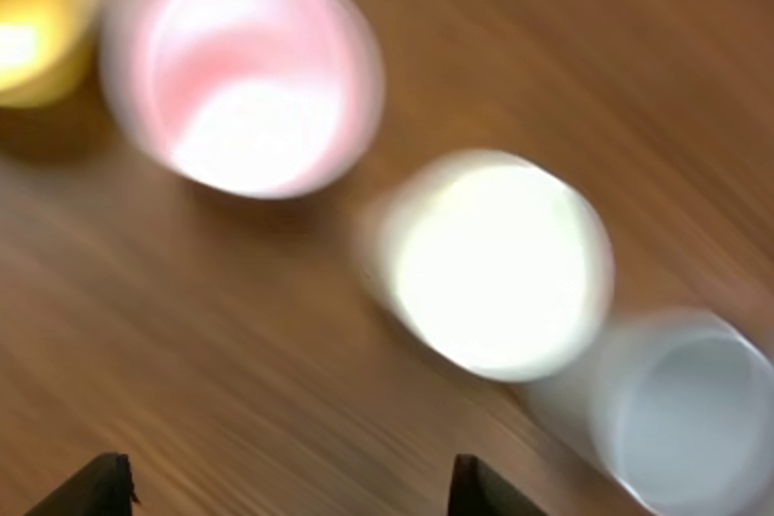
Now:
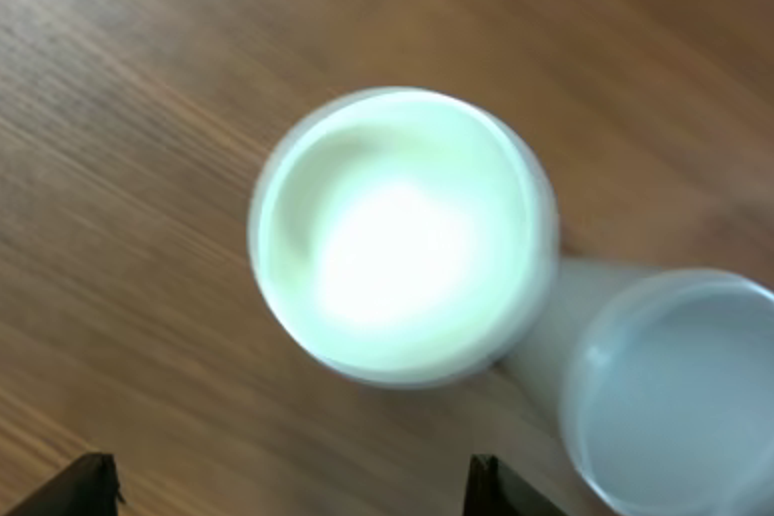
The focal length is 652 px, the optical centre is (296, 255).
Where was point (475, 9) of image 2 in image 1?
[521, 115]
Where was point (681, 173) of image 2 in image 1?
[658, 259]
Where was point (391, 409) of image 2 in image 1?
[427, 428]
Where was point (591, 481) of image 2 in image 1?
[613, 473]
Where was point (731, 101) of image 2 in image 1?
[695, 209]
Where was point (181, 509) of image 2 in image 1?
[242, 503]
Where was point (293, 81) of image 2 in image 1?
[382, 149]
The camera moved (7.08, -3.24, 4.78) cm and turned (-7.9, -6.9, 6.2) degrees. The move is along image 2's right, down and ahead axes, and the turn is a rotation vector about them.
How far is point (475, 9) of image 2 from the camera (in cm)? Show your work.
In image 1: (521, 115)
Lens distortion: small
Without the rotation = (521, 115) rotated by (7.9, 6.9, -6.2) degrees = (602, -23)
Shift in x = 602 - 475 = 127 px
Pixels from centre = 602 - 296 = 306 px
Depth = (focal length × move right - pixels from centre × move ahead) / shift = (652 × 7.08 - 306 × 4.78) / 127 = (4616.16 - 1462.68) / 127 = 3153.48 / 127 = 24.8 cm
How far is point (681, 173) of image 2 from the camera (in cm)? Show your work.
In image 1: (658, 259)
Lens distortion: small
Without the rotation = (658, 259) rotated by (7.9, 6.9, -6.2) degrees = (768, 118)
Shift in x = 768 - 681 = 87 px
Pixels from centre = 768 - 296 = 472 px
Depth = (focal length × move right - pixels from centre × move ahead) / shift = (652 × 7.08 - 472 × 4.78) / 87 = (4616.16 - 2256.16) / 87 = 2360 / 87 = 27.1 cm
